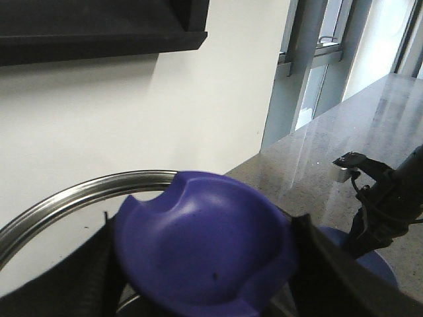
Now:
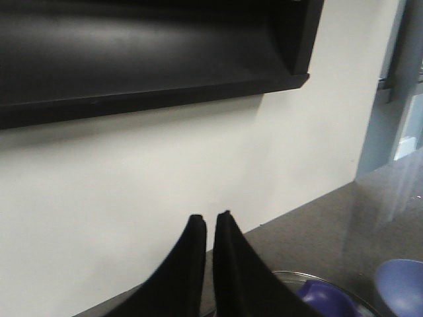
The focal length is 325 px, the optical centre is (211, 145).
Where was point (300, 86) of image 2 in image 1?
[198, 47]
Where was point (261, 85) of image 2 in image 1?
[149, 42]
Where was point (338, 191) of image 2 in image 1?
[245, 164]
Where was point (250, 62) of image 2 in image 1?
[132, 11]
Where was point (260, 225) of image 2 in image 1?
hidden
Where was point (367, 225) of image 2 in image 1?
[272, 196]
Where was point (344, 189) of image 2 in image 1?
[251, 161]
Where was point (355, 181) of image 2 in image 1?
[260, 153]
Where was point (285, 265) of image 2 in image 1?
hidden
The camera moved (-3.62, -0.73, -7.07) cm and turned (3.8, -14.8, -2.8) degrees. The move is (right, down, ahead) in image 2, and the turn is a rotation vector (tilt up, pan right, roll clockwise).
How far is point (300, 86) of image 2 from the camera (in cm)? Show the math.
In image 1: (198, 47)
Lens distortion: small
Without the rotation = (198, 47) rotated by (-3.8, 14.8, 2.8) degrees = (287, 70)
Parallax in y = 70 − 86 = -16 px
Pixels from centre = 70 − 145 = -75 px
Depth = (focal length × move down − pixels from centre × move ahead) / parallax = (325 × (-0.73) − (-75) × (-7.07)) / (-16) = (-237.25 − 530.25) / (-16) = -767.5 / (-16) = 48.0 cm
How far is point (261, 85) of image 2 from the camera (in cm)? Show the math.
In image 1: (149, 42)
Lens distortion: small
Without the rotation = (149, 42) rotated by (-3.8, 14.8, 2.8) degrees = (238, 66)
Parallax in x = 238 − 261 = -23 px
Pixels from centre = 238 − 211 = 27 px
Depth = (focal length × move right − pixels from centre × move ahead) / parallax = (325 × (-3.62) − 27 × (-7.07)) / (-23) = (-1176.5 − (-190.89)) / (-23) = -985.61 / (-23) = 42.9 cm
